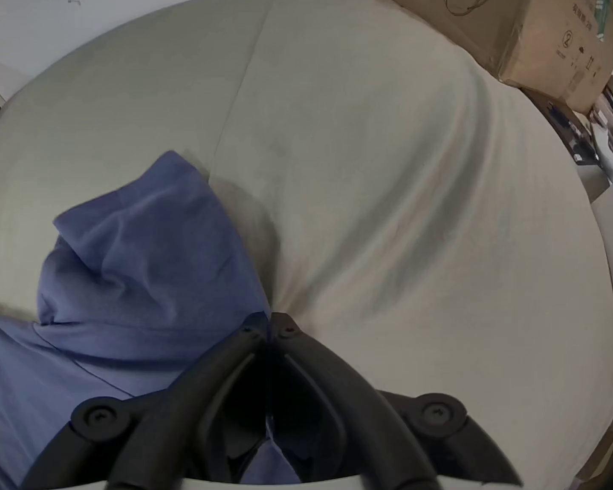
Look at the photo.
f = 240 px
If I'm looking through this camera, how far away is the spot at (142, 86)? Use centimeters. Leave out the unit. 20.2
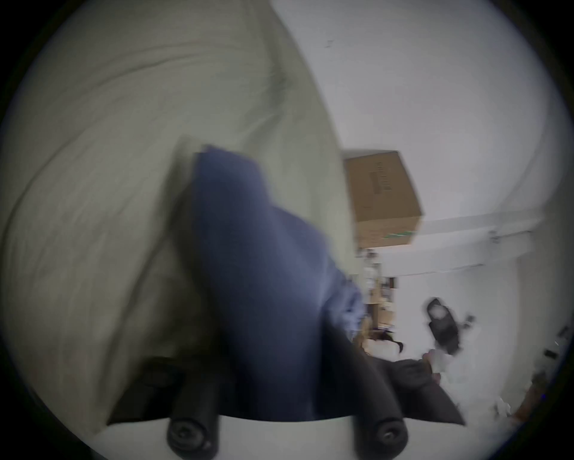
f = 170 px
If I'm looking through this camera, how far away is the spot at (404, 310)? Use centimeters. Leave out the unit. 251.4
